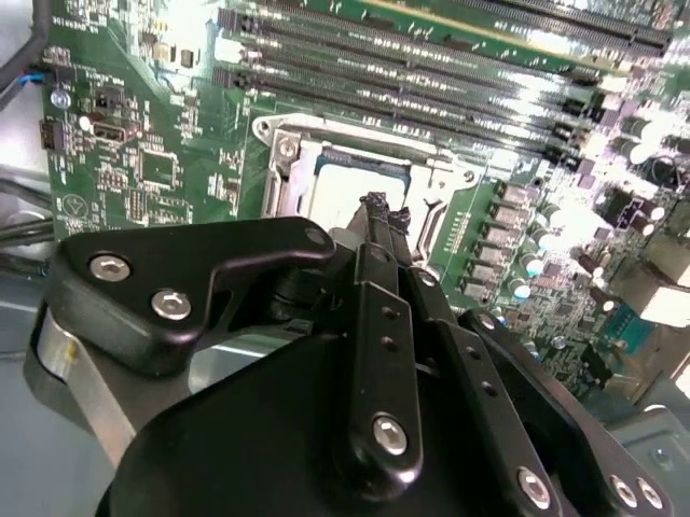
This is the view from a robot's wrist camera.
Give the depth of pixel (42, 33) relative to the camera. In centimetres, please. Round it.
around 16cm

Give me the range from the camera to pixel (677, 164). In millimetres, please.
around 188mm

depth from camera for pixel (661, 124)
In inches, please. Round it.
around 7in

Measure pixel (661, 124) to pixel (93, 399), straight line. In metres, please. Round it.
around 0.22m

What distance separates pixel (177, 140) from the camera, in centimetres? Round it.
around 19cm

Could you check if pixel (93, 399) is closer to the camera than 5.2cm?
no

